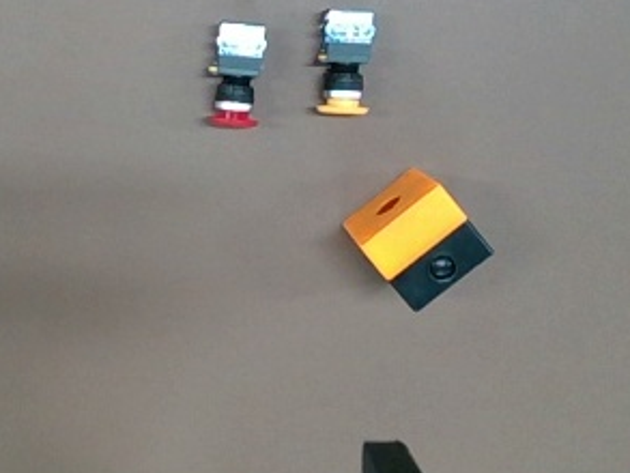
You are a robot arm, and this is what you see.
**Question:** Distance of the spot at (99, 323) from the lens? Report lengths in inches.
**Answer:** 26.3 in

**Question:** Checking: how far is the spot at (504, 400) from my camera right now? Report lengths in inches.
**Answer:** 28.9 in

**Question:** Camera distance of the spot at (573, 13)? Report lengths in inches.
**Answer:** 26.0 in

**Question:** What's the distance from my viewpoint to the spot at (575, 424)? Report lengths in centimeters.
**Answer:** 74.7 cm

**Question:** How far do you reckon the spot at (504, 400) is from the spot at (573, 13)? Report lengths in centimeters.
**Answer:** 31.5 cm

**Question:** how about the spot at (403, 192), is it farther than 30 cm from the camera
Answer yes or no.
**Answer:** Yes

